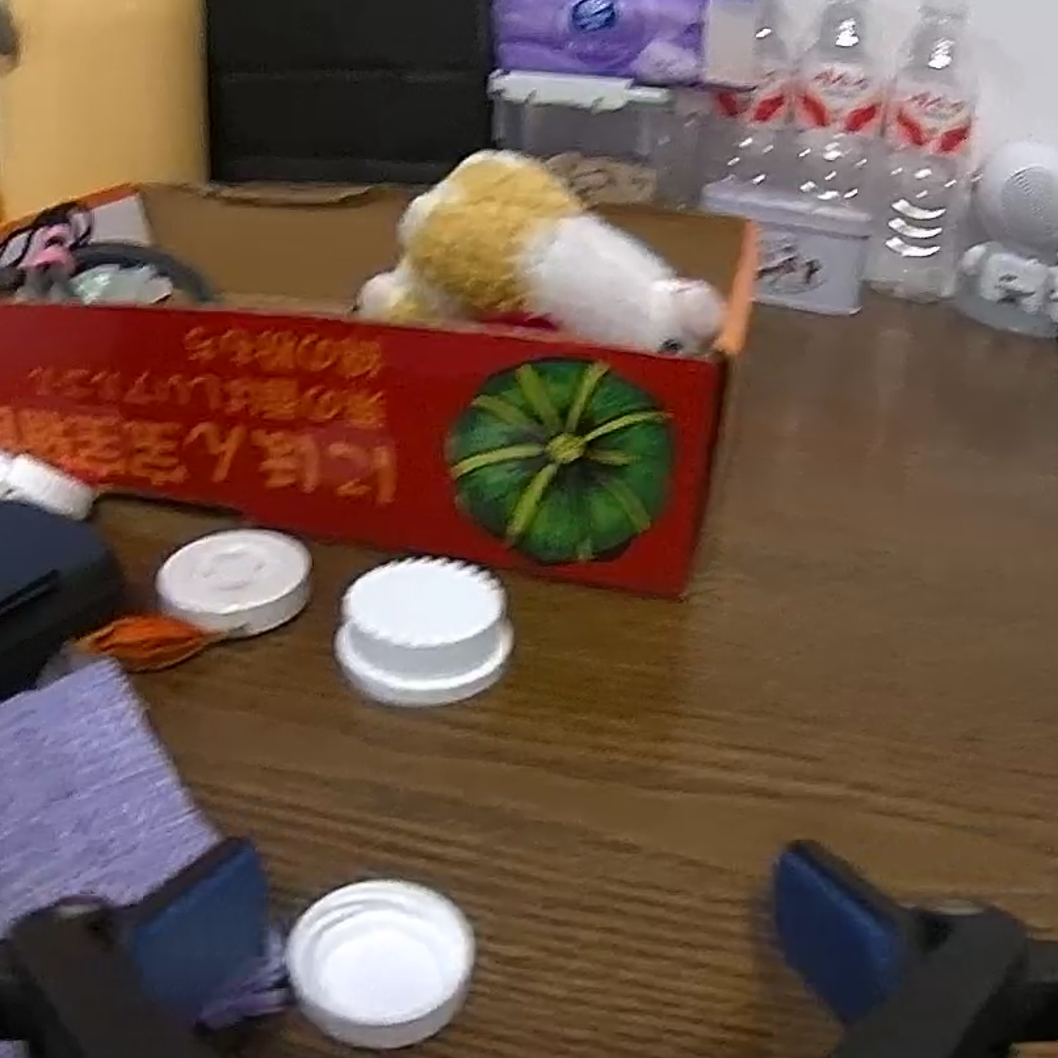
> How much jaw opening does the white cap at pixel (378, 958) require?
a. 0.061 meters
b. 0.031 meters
b.
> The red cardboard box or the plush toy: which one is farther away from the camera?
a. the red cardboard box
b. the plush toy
b.
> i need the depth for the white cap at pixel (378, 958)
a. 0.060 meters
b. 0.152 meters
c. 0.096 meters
b.
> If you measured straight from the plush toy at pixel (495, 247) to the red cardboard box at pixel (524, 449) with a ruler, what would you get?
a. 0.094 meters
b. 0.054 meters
a.
